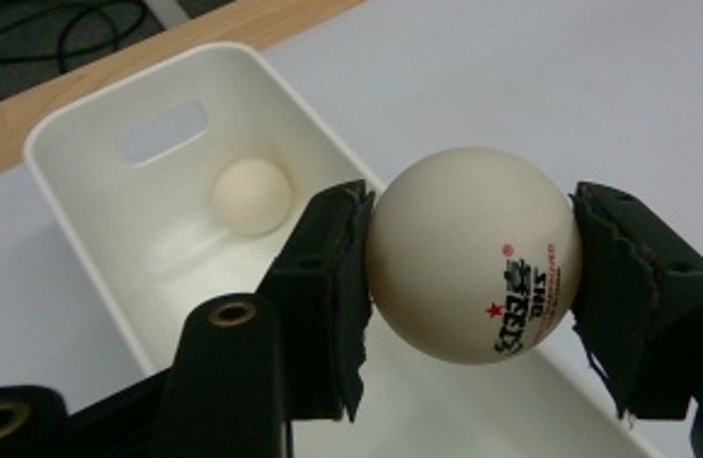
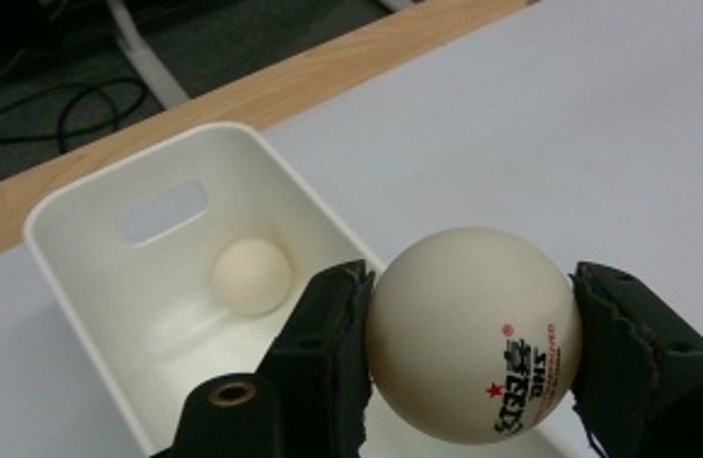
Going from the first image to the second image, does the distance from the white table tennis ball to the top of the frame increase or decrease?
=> Increase.
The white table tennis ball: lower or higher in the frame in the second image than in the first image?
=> Lower.
